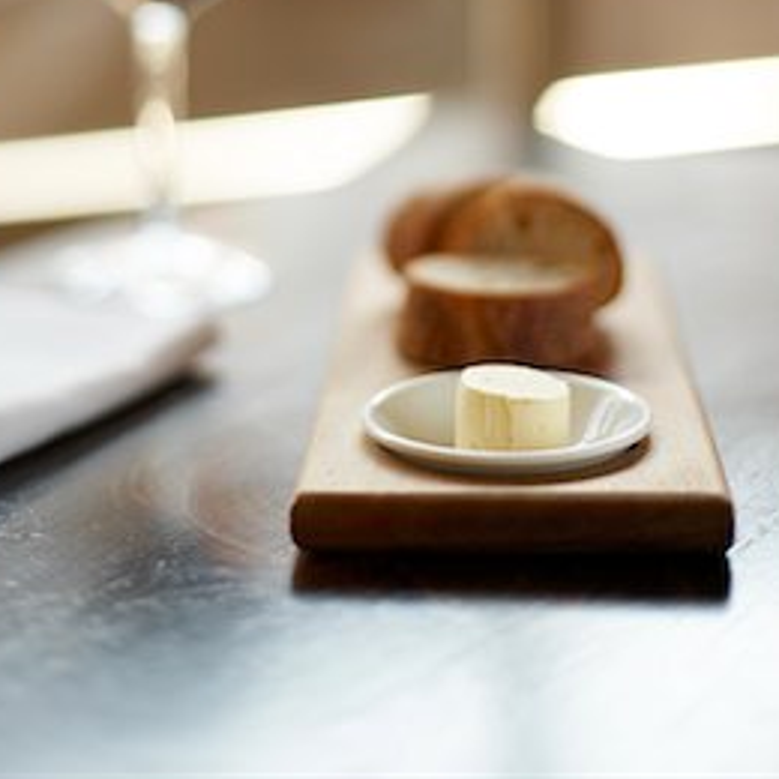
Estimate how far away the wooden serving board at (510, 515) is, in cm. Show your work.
Edges: (290, 504), (733, 504)
Physical size: about 11.0 cm
Size in pixels = 733 - 290 = 443 px
Focal length: about 3110 px
Depth = focal length * physical size / size in pixels = 3110 * 11.0 / 443 = 77.2 cm
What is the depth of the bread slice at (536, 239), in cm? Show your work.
Edges: (453, 209), (625, 274)
Physical size: about 5.5 cm
Size in pixels = sqrt((625 - 453)^2 + (274 - 209)^2) = 184 px
Depth = focal length * physical size / size in pixels = 3110 * 5.5 / 184 = 93.0 cm
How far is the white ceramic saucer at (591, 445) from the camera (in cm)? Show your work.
Edges: (362, 424), (651, 427)
Physical size: about 7.6 cm
Size in pixels = sqrt((651 - 362)^2 + (427 - 424)^2) = 289 px
Depth = focal length * physical size / size in pixels = 3110 * 7.6 / 289 = 81.8 cm
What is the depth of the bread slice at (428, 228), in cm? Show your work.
Edges: (472, 180), (398, 273)
Physical size: about 3.7 cm
Size in pixels = sqrt((472 - 398)^2 + (273 - 180)^2) = 119 px
Depth = focal length * physical size / size in pixels = 3110 * 3.7 / 119 = 96.7 cm
